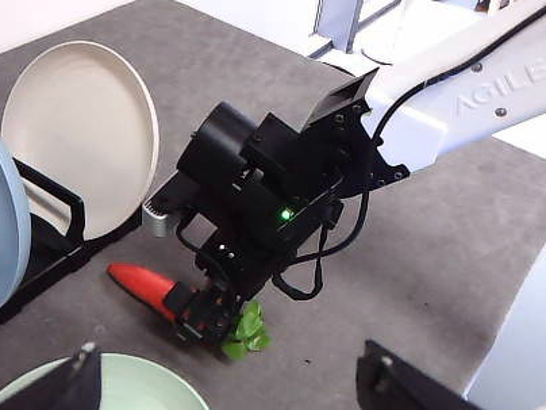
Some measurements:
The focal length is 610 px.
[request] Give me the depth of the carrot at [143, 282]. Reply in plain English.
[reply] That's 0.597 m.
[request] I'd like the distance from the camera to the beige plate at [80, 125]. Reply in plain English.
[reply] About 0.651 m.
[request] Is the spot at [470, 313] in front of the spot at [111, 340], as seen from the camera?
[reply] Nope.
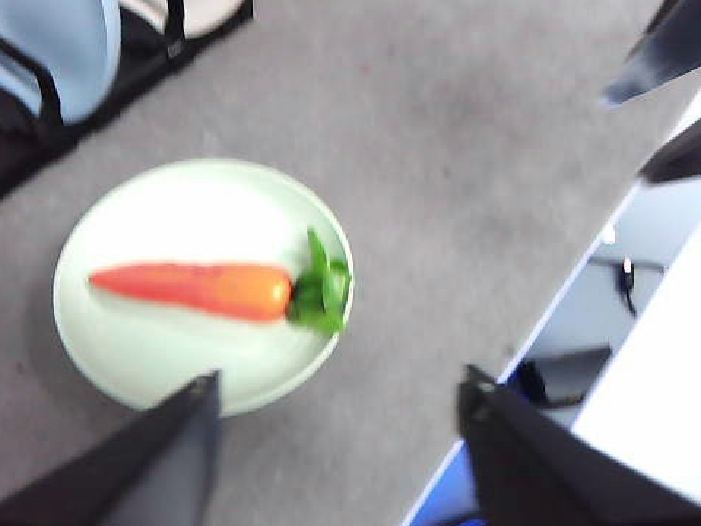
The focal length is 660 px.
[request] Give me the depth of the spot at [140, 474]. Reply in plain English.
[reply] That's 0.091 m.
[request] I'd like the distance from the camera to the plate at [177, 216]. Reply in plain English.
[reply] About 0.499 m.
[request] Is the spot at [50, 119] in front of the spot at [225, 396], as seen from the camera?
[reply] Nope.
